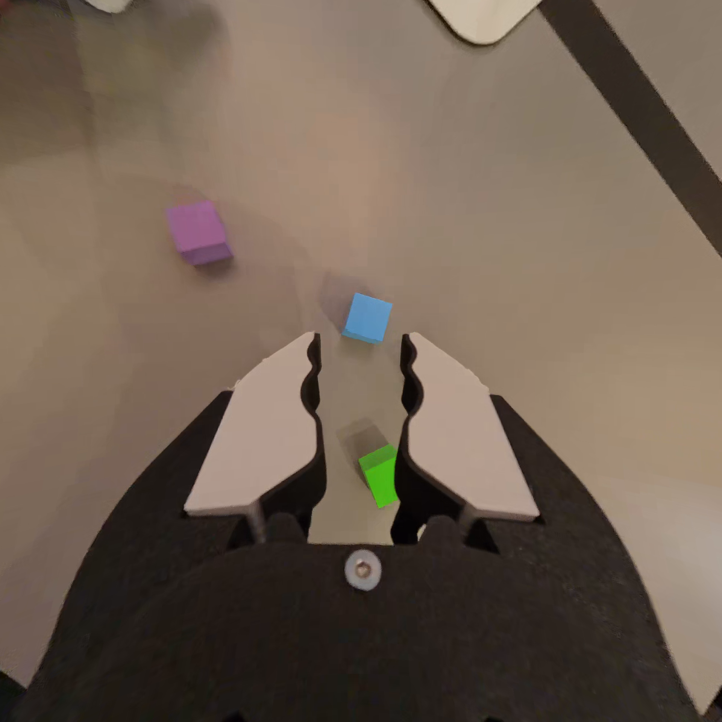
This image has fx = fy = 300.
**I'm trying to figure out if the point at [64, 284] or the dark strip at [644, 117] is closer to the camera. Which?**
The point at [64, 284]

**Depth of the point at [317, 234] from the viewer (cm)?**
20.9 cm

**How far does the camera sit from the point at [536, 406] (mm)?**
236 mm

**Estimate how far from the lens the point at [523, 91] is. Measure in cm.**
23.5 cm

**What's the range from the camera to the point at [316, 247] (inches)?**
8.2 in

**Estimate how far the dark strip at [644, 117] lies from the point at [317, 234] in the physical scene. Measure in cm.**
29.3 cm

